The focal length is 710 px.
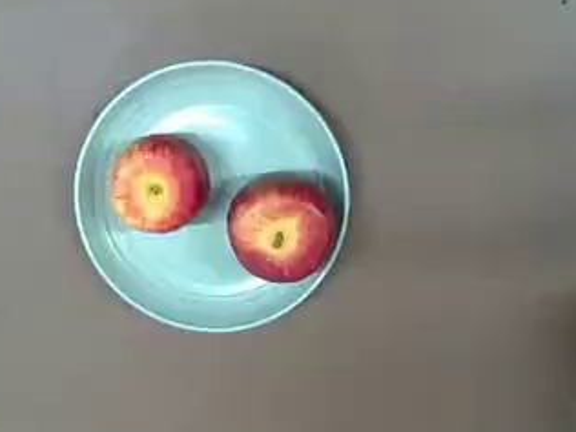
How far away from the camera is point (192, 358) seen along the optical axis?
1.845ft

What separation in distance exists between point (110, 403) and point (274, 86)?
287mm

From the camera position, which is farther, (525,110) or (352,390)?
(352,390)

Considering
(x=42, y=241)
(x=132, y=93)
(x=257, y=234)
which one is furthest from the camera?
(x=42, y=241)

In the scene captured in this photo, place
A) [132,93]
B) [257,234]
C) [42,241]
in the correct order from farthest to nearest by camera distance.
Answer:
[42,241] → [132,93] → [257,234]

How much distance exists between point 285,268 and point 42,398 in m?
0.247

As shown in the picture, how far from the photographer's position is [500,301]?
1.808ft

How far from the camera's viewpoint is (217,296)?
1.767 feet

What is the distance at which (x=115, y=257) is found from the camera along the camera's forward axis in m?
0.532

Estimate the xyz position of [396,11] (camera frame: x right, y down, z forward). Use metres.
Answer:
(0.078, -0.147, 0.513)

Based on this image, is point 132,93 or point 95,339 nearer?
point 132,93

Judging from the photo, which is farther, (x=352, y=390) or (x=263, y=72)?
(x=352, y=390)

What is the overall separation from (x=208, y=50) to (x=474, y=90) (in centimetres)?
19.7

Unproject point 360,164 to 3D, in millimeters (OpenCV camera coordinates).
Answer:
(53, -38, 533)

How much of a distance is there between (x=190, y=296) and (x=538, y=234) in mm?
269

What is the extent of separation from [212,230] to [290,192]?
0.088 m

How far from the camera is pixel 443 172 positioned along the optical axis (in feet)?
1.751

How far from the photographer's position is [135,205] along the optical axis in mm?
472

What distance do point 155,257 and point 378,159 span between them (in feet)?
0.602

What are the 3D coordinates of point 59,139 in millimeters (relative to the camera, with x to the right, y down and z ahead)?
(-173, -58, 532)

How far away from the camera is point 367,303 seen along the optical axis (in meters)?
0.553

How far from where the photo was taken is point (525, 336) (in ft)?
1.823

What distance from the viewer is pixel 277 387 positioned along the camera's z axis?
566mm
